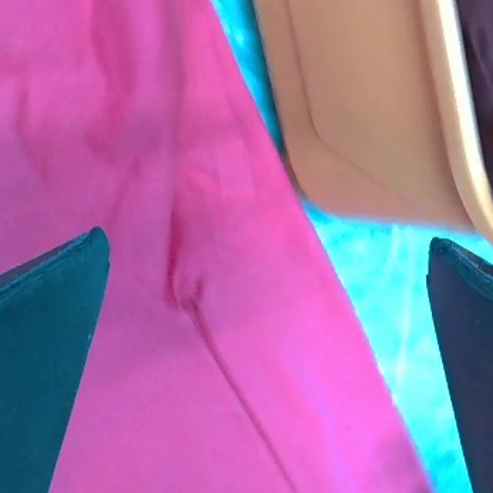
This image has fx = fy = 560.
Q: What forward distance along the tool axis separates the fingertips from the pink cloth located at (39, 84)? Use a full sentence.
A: In the pointing direction, the distance still to close between the jaws and the pink cloth is 13.8 centimetres.
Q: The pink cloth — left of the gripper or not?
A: Yes.
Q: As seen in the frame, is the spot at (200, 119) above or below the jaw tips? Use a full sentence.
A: In the frame, the spot at (200, 119) is above the jaw tips.
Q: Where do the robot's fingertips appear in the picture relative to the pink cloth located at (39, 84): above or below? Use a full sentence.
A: The robot's fingertips appear below the pink cloth located at (39, 84) in the picture.
